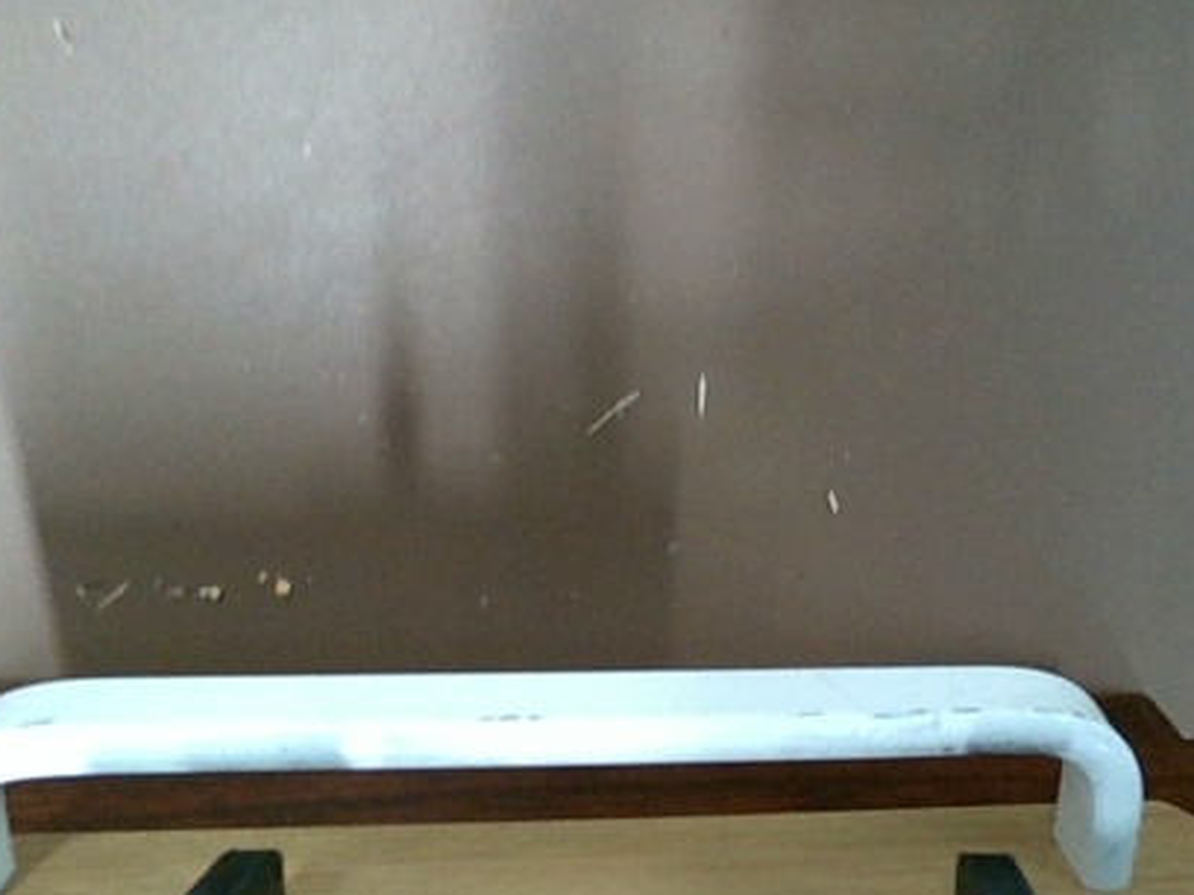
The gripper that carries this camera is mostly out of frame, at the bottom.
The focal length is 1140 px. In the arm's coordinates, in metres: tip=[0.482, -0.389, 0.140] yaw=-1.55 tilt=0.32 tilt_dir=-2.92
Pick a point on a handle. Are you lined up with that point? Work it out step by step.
Handle: pixel (664, 714)
Where the gripper would land: (615, 475)
Offset right in the picture ≈ 0.006 m
Offset up in the picture ≈ 0.019 m (as if seen from straight overhead; perspective puts the point's pixel below the landing spot)
Picture right, in the arm's axes = (cos(yaw), sin(yaw)) = (cos(-1.55), sin(-1.55)) = (0.021, -1.000)
Picture up, in the arm's axes = (-sin(yaw), cos(yaw)) = (1.000, 0.021)
Move = offset right · picture right + offset up · picture up = 0.006 · (0.021, -1.000) + 0.019 · (1.000, 0.021) = (0.019, -0.006) m
Target = tip + move = (0.482, -0.389) + (0.019, -0.006) = (0.501, -0.395) m
Distance to move = √(0.019² + (-0.006)²) = 0.01992 m
Lined up (within 0.02 m)? 0.01992 < 0.02, so yes
